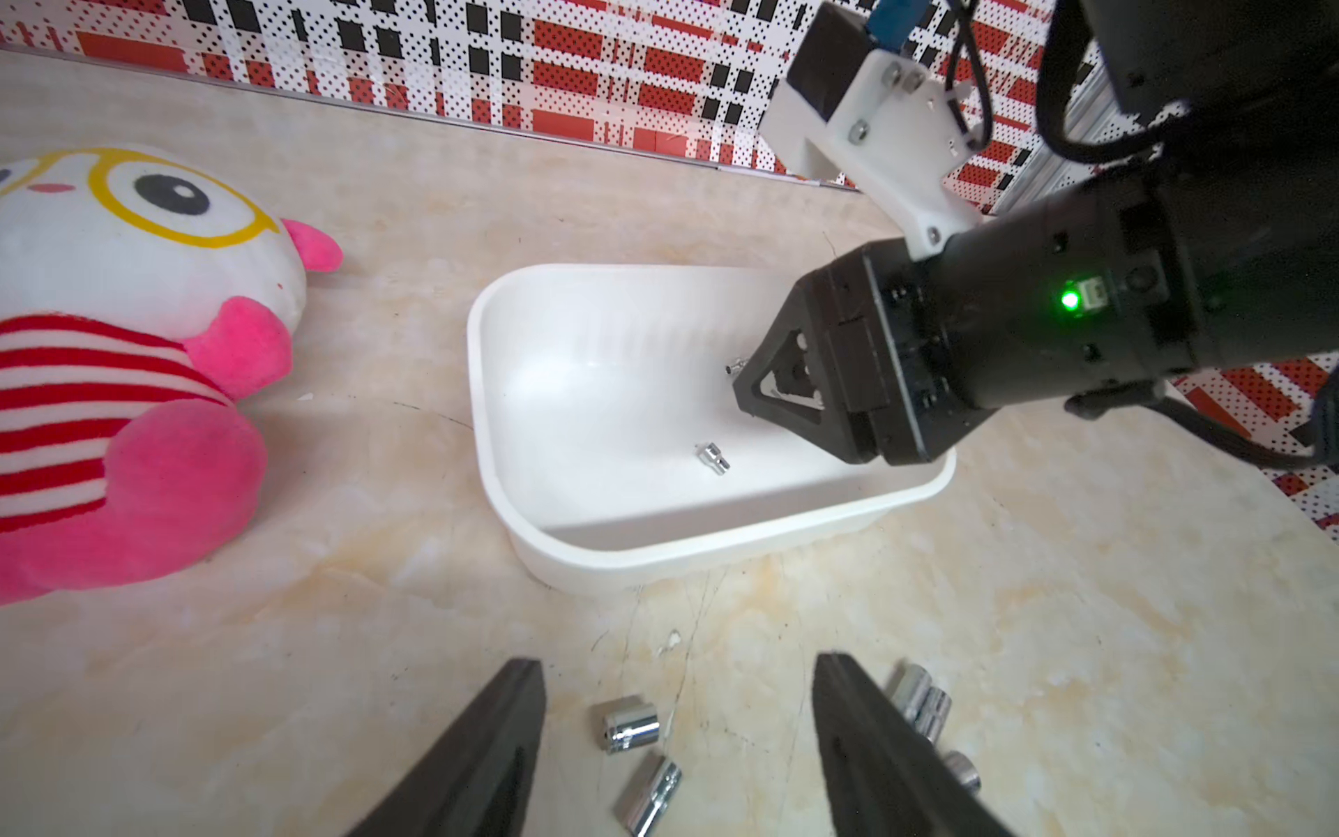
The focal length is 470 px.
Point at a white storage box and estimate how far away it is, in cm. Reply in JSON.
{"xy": [602, 347], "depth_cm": 29.9}
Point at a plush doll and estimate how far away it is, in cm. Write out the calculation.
Pixel: (150, 274)
Opposite edges: (171, 160), (171, 572)
Span in the image = 572 - 160 = 412 px
Actual span ~ 16.1 cm
Distance = focal length * actual span / span in the image = 470 * 16.1 / 412 = 18.4 cm
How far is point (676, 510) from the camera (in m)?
0.261
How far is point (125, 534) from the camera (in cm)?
15.1
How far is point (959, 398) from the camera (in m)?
0.160
